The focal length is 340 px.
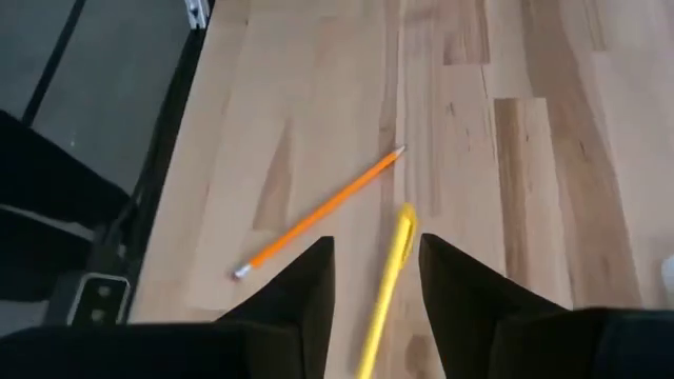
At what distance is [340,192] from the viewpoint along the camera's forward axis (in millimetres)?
300

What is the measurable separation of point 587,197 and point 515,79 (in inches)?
4.82

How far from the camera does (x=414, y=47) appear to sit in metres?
0.34

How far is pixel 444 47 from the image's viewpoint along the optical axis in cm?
33.8

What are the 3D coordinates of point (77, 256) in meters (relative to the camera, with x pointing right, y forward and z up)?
(-0.227, 0.288, -0.056)

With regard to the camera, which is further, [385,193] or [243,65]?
[243,65]

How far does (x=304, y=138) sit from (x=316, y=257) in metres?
0.26

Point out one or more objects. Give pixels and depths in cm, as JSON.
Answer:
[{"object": "yellow pen", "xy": [389, 283], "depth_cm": 26.3}, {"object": "orange pencil", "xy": [315, 215], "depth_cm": 29.7}]

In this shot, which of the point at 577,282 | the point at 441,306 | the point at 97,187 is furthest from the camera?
the point at 97,187

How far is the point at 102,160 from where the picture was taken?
0.36 meters

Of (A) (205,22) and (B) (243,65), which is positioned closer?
(B) (243,65)

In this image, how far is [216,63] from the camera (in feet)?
1.26

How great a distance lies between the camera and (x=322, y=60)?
0.36 metres

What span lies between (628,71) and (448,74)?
0.503 feet

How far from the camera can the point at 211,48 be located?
39.2 centimetres

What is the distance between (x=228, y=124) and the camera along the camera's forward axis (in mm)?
351

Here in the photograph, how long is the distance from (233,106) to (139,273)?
18.5 centimetres

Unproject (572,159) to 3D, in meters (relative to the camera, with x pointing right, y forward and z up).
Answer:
(0.190, 0.279, 0.026)
